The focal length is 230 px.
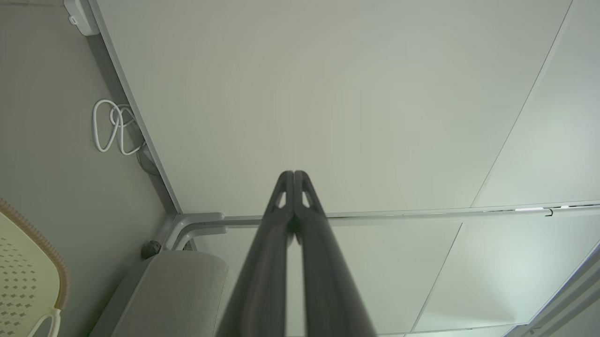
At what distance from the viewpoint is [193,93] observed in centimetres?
64.1

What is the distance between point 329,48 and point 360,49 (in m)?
0.08

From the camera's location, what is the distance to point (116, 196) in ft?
2.18

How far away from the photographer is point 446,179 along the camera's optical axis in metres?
0.82

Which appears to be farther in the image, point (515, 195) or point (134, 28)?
point (515, 195)

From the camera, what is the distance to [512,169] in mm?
791

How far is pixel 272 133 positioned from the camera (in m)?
0.72

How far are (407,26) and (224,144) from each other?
0.60 meters

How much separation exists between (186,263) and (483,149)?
99.5 cm

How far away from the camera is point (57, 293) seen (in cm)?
34.1

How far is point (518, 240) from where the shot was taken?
955 mm

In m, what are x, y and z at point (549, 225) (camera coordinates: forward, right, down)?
(0.902, 1.043, 0.268)

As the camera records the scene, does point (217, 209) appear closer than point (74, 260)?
No

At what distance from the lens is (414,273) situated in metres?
1.09

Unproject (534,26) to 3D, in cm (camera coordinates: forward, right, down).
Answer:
(54.6, 60.0, -34.5)

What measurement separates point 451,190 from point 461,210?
11.7 cm

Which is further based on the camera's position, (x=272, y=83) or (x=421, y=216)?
(x=421, y=216)

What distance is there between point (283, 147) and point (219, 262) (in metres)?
0.40

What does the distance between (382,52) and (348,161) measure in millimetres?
345

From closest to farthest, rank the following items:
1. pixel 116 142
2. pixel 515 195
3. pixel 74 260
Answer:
pixel 74 260
pixel 116 142
pixel 515 195

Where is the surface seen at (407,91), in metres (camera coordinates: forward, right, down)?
(0.646, 0.305, -0.199)

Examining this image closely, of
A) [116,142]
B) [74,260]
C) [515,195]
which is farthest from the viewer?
[515,195]

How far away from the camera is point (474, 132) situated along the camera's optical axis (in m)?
0.71
